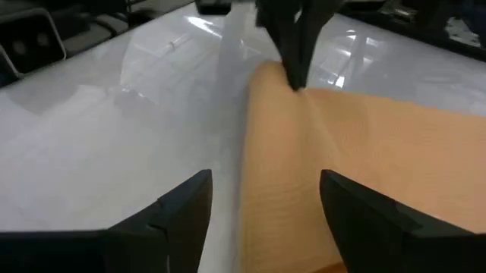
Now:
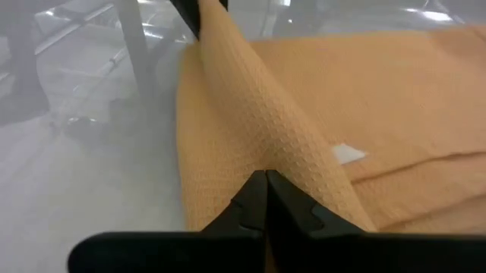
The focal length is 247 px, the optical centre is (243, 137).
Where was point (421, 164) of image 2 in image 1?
out of view
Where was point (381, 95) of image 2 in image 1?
out of view
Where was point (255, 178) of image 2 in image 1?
on the gripper
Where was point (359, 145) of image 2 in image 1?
out of view
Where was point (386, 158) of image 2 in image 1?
out of view
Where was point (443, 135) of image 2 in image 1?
out of view
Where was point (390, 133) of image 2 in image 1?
out of view
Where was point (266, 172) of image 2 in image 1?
on the gripper
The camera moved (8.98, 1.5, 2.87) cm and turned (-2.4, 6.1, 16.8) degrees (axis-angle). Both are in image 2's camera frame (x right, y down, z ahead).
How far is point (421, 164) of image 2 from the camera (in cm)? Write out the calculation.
In image 1: out of view, so can't triangulate
Estimated depth ≈ 14.9 cm
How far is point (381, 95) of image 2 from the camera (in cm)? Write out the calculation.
In image 1: out of view, so can't triangulate
Estimated depth ≈ 18.9 cm
